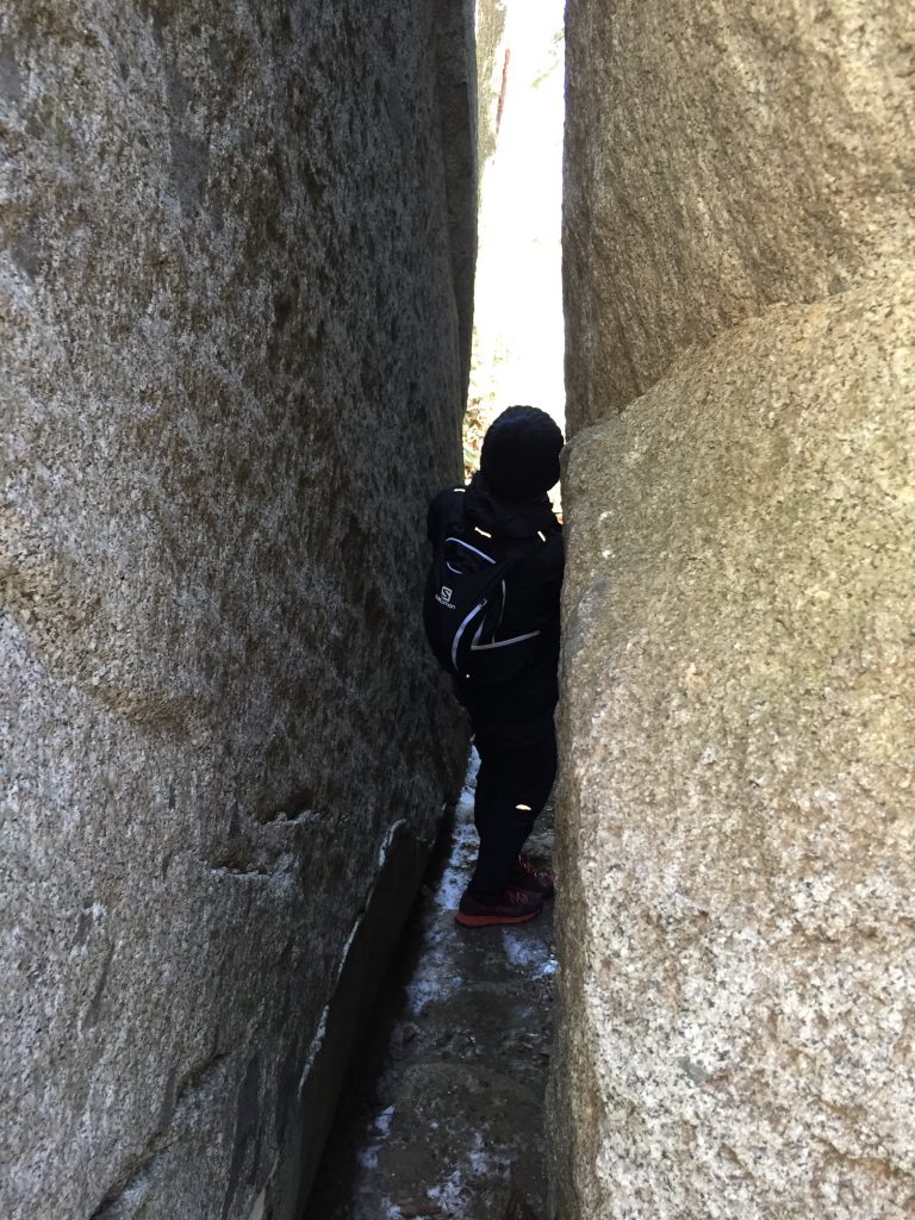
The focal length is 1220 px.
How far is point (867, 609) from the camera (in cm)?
207.7
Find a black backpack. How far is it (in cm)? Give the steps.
Location: (474, 604)
Edge pixels: (472, 527), (475, 678)
Size in pixels = sqrt((475 - 472)**2 + (678 - 527)**2) = 151 px
True size ~ 41.7 cm
Distance from the camera = focal length * true size / size in pixels = 1220 * 41.7 / 151 = 336.9 cm
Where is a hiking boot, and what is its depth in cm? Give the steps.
Location: (498, 910)
Edge pixels: (454, 915), (542, 904)
Size in pixels = sqrt((542 - 454)**2 + (915 - 904)**2) = 89 px
True size ~ 28.8 cm
Distance from the camera = focal length * true size / size in pixels = 1220 * 28.8 / 89 = 394.8 cm
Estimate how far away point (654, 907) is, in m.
2.116
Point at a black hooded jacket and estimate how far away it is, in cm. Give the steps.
Location: (522, 607)
Edge pixels: (480, 472), (527, 741)
Size in pixels = sqrt((527 - 480)**2 + (741 - 472)**2) = 273 px
True size ~ 76.3 cm
Distance from the camera = focal length * true size / size in pixels = 1220 * 76.3 / 273 = 341.0 cm
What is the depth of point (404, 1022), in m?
3.574
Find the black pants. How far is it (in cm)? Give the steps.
Location: (508, 805)
Edge pixels: (481, 902), (551, 722)
Size in pixels = sqrt((551 - 481)**2 + (902 - 722)**2) = 193 px
True size ~ 60.8 cm
Distance from the camera = focal length * true size / size in pixels = 1220 * 60.8 / 193 = 384.3 cm
